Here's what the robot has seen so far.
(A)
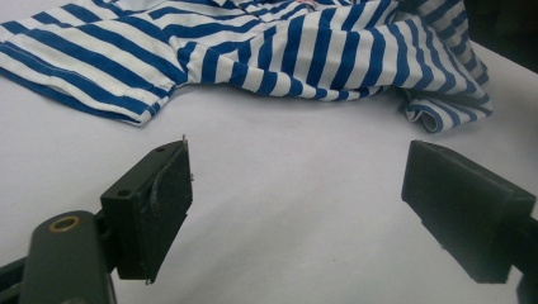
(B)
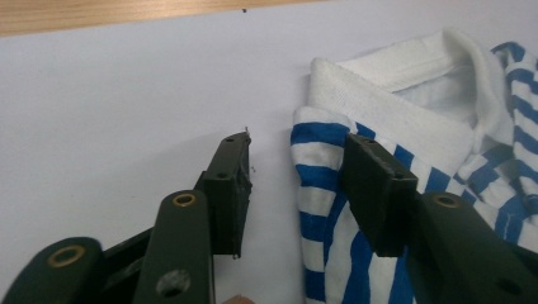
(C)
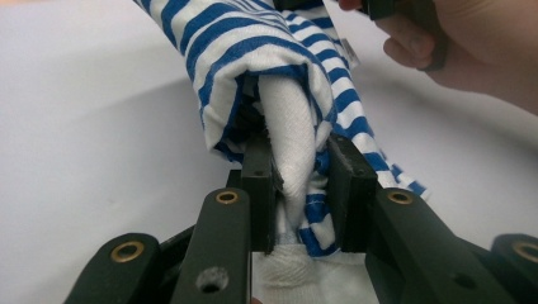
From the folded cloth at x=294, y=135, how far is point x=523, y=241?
It's about 6.2 cm.

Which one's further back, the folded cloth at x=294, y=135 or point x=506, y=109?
That's point x=506, y=109.

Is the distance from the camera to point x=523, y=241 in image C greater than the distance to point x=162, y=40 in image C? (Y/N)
N.

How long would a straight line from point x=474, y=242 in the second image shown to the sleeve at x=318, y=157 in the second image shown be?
Straight line: 5.7 cm.

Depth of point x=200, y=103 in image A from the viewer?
I'd estimate 16.3 cm.

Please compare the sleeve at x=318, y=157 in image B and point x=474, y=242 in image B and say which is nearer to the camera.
Point x=474, y=242 in image B is closer to the camera.

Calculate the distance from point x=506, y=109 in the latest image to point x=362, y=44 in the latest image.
Looks like 16.5 cm.

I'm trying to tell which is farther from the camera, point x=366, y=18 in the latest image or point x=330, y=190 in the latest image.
Point x=366, y=18 in the latest image is further away.

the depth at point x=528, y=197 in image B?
Close to 12.7 cm.

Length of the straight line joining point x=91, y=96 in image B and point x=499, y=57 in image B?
Somewhere around 22.5 cm.

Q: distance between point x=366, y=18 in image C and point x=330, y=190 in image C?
Somewhere around 38.0 cm.

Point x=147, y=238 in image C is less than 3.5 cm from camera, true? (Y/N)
N.

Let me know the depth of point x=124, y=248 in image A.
About 6.3 cm.

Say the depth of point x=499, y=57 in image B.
It's 16.8 cm away.

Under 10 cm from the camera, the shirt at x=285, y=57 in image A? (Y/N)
N.

